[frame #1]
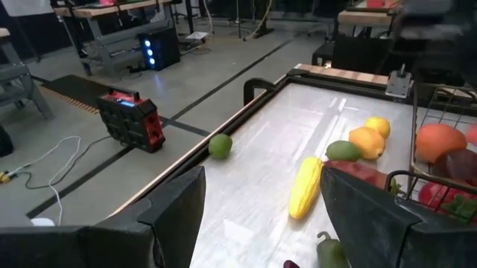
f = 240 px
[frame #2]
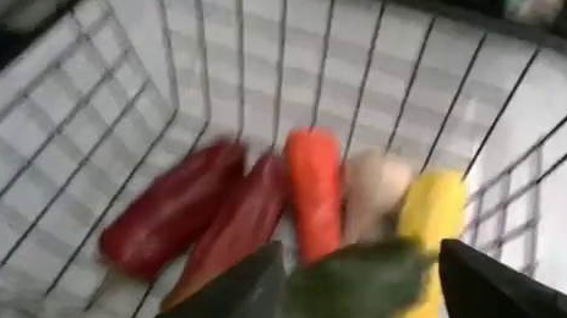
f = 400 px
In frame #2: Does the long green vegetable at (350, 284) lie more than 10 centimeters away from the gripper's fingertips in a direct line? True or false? false
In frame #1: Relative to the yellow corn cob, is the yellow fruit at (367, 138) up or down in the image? up
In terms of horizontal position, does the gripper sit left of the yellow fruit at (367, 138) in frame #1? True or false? true
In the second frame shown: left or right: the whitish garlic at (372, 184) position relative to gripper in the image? right
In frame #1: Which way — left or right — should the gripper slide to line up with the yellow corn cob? right
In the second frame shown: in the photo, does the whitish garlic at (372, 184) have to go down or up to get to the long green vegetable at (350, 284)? down
